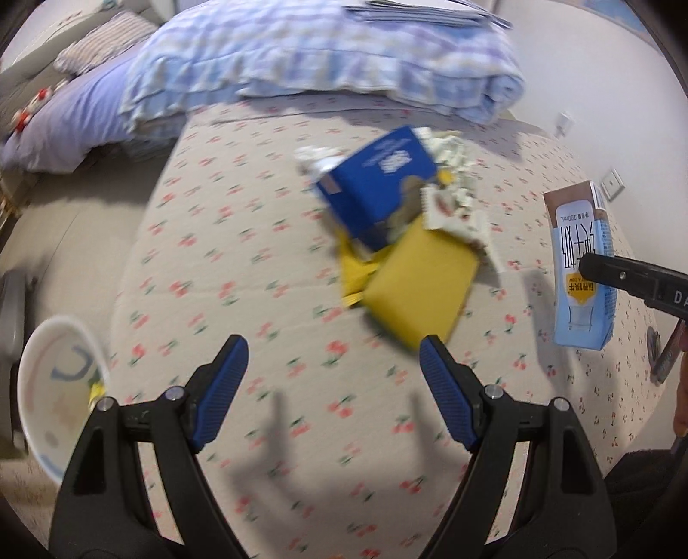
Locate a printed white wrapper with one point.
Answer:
[451,214]

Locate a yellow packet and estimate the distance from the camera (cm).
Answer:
(423, 287), 15.3 cm

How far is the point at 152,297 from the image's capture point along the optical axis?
17.6cm

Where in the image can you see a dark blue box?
(374,180)

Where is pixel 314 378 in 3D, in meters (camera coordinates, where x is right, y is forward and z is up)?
(-0.013, 0.161, -0.069)

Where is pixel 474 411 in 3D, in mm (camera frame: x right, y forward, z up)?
(43, 64, -43)

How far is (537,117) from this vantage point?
0.829 m

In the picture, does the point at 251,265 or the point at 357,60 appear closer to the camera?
the point at 251,265

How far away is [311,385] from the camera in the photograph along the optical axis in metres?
0.158

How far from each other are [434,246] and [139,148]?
0.961 meters

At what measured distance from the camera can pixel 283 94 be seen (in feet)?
0.998

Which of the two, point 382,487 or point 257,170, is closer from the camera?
point 382,487

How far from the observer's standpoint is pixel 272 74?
10.45 inches

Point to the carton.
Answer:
[573,315]

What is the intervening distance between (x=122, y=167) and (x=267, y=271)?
978 millimetres

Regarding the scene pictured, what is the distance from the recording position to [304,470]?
129 mm

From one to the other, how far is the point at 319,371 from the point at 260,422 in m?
0.052

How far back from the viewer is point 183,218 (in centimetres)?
21.6

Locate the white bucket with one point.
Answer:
(52, 395)

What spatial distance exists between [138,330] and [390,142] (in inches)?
9.48

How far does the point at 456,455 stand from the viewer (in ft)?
0.445
